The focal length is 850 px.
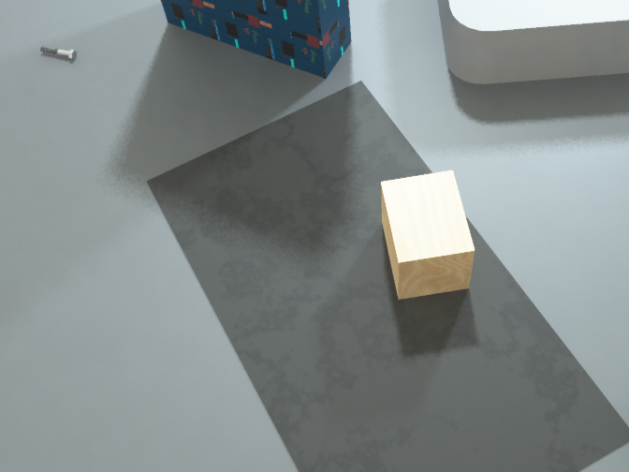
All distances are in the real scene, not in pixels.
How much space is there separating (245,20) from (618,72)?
14.91 inches

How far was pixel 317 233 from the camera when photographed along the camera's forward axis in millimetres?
783

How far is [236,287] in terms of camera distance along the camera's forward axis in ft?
2.49

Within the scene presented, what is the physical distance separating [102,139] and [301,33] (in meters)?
0.23

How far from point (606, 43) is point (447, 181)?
23.5cm

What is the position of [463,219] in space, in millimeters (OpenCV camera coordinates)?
(123, -14, 701)

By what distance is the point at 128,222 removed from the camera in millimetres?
808

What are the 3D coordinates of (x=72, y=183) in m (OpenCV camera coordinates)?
(-0.240, -0.053, 0.838)

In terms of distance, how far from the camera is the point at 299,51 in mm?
865

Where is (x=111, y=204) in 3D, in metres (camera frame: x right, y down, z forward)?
(-0.197, -0.030, 0.820)

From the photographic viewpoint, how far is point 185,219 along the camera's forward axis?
31.61 inches

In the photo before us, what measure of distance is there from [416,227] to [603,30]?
0.925 feet

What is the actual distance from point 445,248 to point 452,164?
0.15 m

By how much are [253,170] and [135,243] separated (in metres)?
0.13

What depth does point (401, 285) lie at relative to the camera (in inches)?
28.28

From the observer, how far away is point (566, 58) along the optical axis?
0.83m

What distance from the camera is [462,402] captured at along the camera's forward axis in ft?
2.26

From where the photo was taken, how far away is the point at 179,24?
3.066 feet
